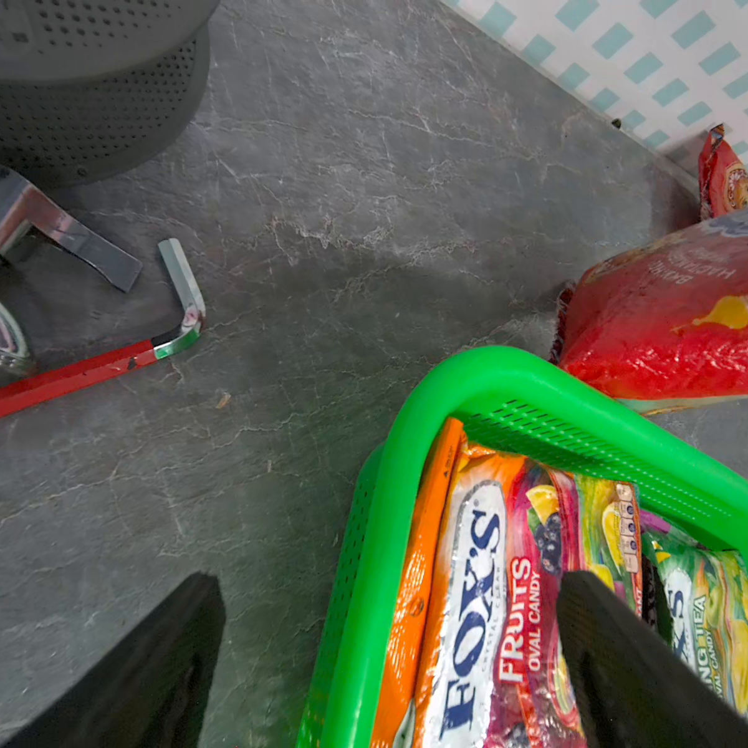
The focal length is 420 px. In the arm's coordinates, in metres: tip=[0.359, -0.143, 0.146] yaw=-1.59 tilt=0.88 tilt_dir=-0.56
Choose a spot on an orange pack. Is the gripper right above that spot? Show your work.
Orange pack: pixel (400, 671)
Spot straight below the gripper: (239, 537)
Offset right in the picture: about 0.040 m
Offset up in the picture: about -0.037 m
Picture right, in the arm's axes = (cos(yaw), sin(yaw)) = (cos(-1.59), sin(-1.59)) = (-0.019, -1.000)
Picture up, in the arm's axes = (-sin(yaw), cos(yaw)) = (1.000, -0.019)
Move = offset right * picture right + offset up * picture up = 0.040 * (-0.019, -1.000) + (-0.037) * (1.000, -0.019) = (-0.038, -0.039) m
New position = tip + move = (0.359, -0.143) + (-0.038, -0.039) = (0.321, -0.182) m
Distance to move = sqrt((-0.038)^2 + (-0.039)^2) = 0.054 m
Lined up (within 0.02 m)? 0.054 >= 0.02, so no
